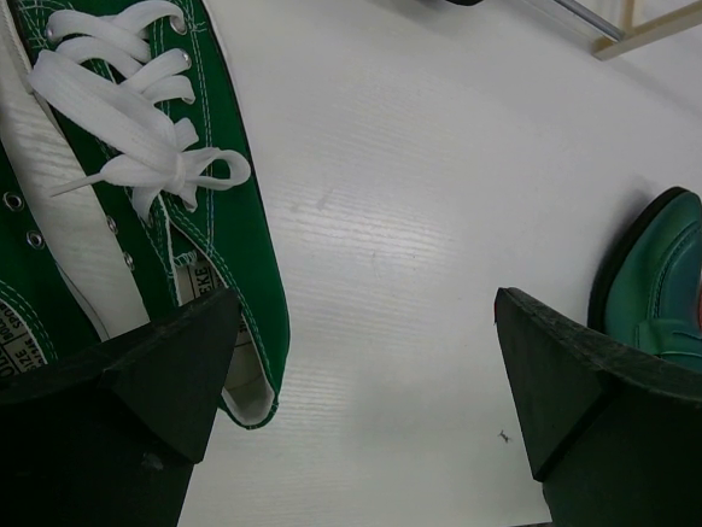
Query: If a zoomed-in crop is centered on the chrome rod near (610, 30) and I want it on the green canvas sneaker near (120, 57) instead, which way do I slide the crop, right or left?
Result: left
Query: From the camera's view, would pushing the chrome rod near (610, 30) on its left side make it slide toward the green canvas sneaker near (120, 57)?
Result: no
